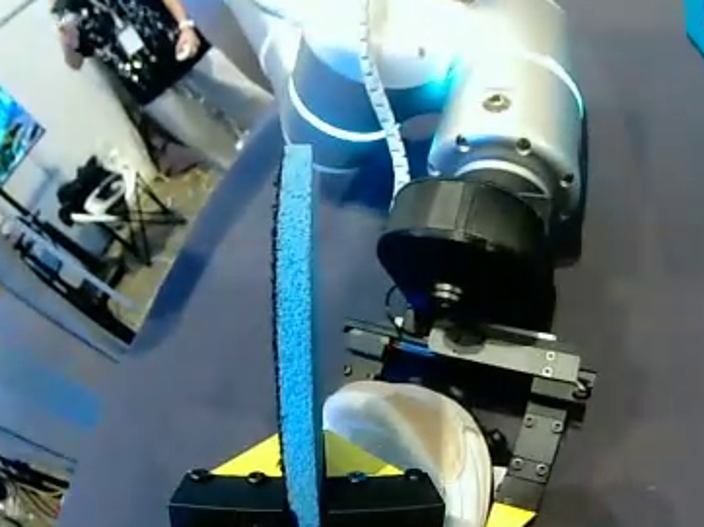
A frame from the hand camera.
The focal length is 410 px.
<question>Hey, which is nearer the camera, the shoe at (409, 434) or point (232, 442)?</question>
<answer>shoe at (409, 434)</answer>
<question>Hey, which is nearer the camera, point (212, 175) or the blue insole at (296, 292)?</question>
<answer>blue insole at (296, 292)</answer>
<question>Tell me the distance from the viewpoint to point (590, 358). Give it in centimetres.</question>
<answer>20.8</answer>
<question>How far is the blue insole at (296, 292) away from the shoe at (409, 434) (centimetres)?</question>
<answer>6.5</answer>
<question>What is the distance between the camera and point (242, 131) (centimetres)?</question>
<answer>173.0</answer>
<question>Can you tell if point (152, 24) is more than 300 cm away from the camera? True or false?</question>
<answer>False</answer>
